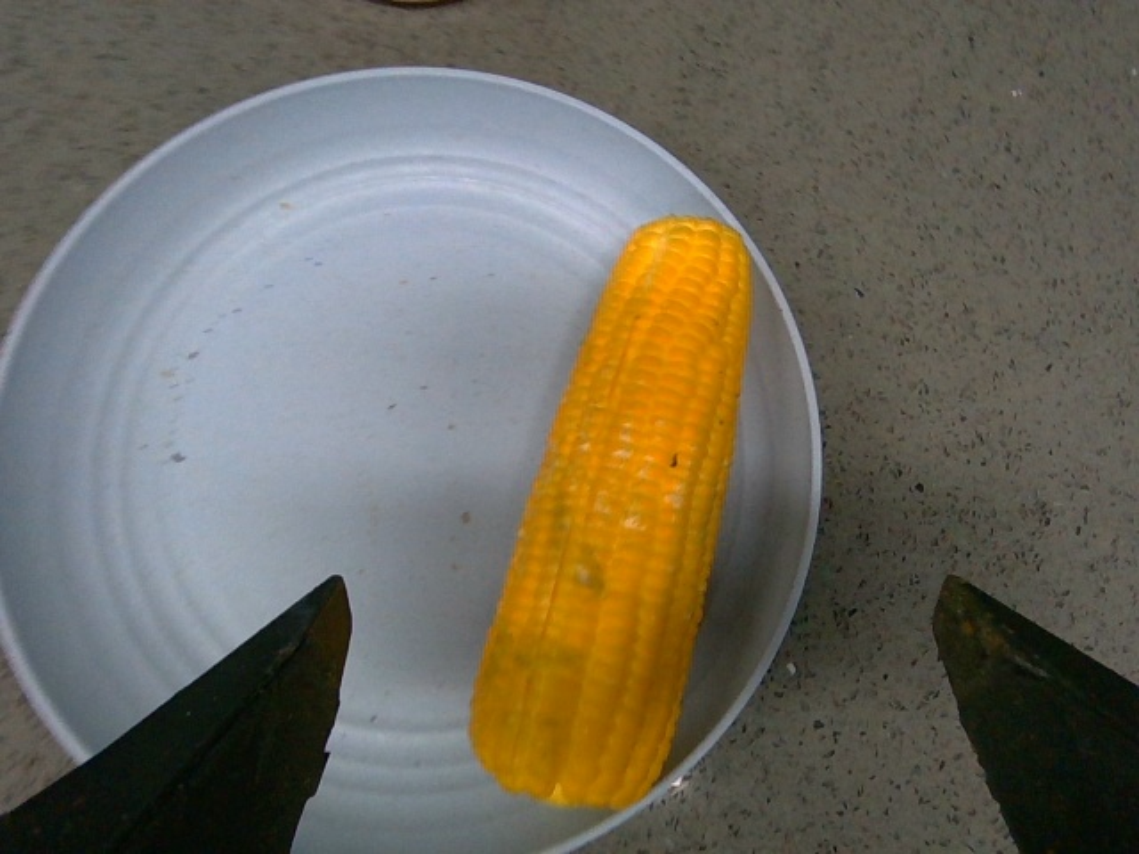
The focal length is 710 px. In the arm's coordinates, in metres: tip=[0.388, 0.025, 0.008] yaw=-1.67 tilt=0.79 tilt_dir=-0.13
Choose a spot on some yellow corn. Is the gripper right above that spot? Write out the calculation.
Yellow corn: pixel (623, 507)
Spot straight below the gripper: (592, 605)
Gap right in the image ≈ 0.007 m
Gap up in the image ≈ 0.023 m
Image right, in the arm's axes = (cos(yaw), sin(yaw)) = (cos(-1.67), sin(-1.67)) = (-0.099, -0.995)
Image up, in the arm's axes = (-sin(yaw), cos(yaw)) = (0.995, -0.099)
Move = gap right × image right + gap up × image up = 0.007 × (-0.099, -0.995) + 0.023 × (0.995, -0.099) = (0.022, -0.009) m
Target = tip + move = (0.388, 0.025) + (0.022, -0.009) = (0.410, 0.016) m
Distance to move = √(0.022² + (-0.009)²) = 0.024 m
Lined up (within 0.02 m)? 0.024 ≥ 0.02, so no
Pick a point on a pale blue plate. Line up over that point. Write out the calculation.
Pale blue plate: pixel (269, 410)
Spot straight below the gripper: (592, 605)
Gap right in the image ≈ -0.094 m
Gap up in the image ≈ 0.056 m
Image right, in the arm's axes = (cos(yaw), sin(yaw)) = (cos(-1.67), sin(-1.67)) = (-0.099, -0.995)
Image up, in the arm's axes = (-sin(yaw), cos(yaw)) = (0.995, -0.099)
Move = gap right × image right + gap up × image up = -0.094 × (-0.099, -0.995) + 0.056 × (0.995, -0.099) = (0.065, 0.088) m
Target = tip + move = (0.388, 0.025) + (0.065, 0.088) = (0.453, 0.113) m
Distance to move = √(0.065² + 0.088²) = 0.109 m
Lined up already (within 0.02 m)? 0.109 ≥ 0.02, so no
